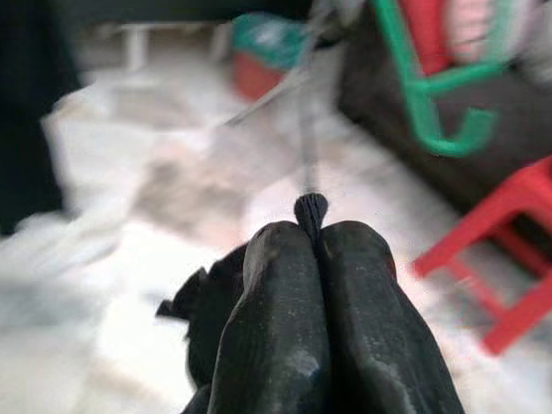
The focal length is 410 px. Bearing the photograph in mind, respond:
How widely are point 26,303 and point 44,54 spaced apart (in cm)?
59.3

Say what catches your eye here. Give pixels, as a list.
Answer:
- red stool (527, 235)

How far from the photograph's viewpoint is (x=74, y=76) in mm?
535

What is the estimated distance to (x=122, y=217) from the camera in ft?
3.532

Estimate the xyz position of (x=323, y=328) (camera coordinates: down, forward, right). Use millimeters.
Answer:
(19, 62, 7)

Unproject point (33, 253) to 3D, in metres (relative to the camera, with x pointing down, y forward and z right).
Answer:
(0.109, 0.939, -0.564)

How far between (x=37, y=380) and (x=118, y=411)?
0.559 feet

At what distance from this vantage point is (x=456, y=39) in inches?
33.22

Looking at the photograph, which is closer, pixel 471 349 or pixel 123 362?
pixel 123 362

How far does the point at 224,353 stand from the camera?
0.199 ft

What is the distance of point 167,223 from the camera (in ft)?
3.625

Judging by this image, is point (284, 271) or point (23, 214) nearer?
point (284, 271)

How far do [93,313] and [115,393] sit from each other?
184 millimetres

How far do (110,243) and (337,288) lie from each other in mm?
1039

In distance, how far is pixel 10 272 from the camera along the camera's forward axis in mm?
896

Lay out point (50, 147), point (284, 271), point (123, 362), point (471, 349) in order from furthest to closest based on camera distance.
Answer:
point (471, 349) → point (123, 362) → point (50, 147) → point (284, 271)

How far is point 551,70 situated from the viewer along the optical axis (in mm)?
899

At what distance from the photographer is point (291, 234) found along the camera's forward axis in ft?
0.269
